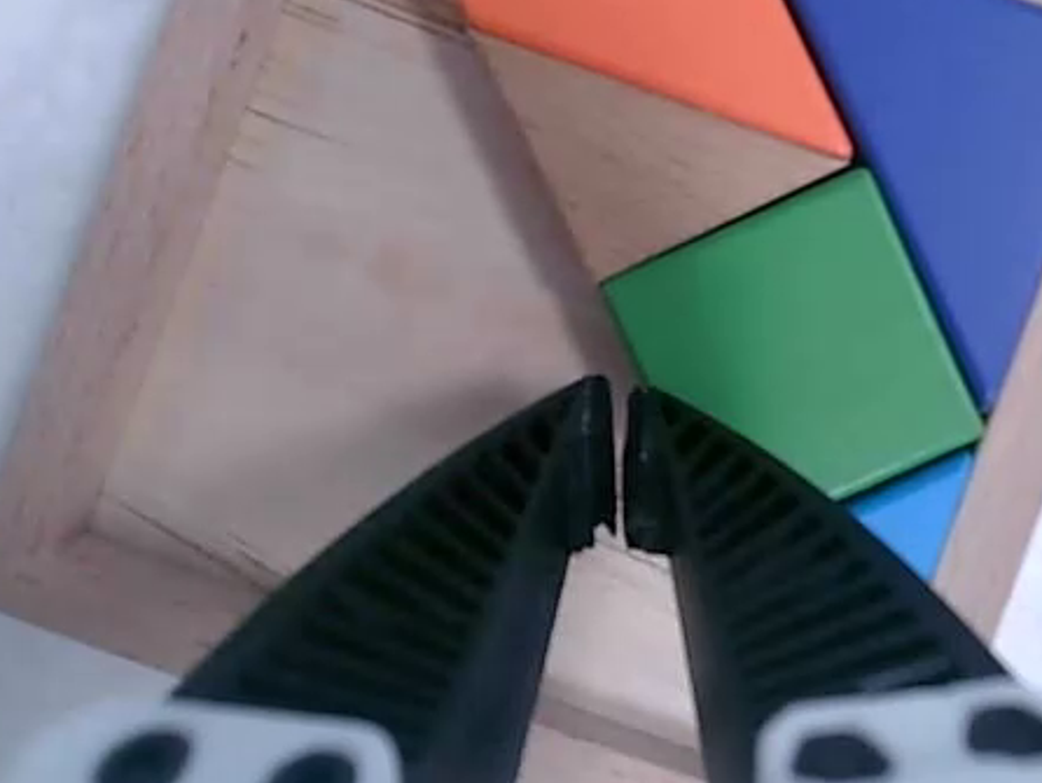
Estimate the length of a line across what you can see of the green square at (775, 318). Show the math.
Actual size ≈ 3.6 cm
Opposite edges: (733, 222), (853, 493)
Size in the image = √((853 − 733)² + (493 − 222)²) = 296 px
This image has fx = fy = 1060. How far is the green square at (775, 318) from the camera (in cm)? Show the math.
Distance = focal length × actual size ÷ size in the image = 1060 × 3.6 ÷ 296 = 12.9 cm
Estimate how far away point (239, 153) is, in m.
0.135
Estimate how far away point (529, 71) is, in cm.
12.9
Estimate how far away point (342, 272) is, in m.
0.135
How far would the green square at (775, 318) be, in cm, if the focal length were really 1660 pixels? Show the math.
Distance = focal length × actual size ÷ size in the image = 1660 × 3.6 ÷ 296 = 20.2 cm
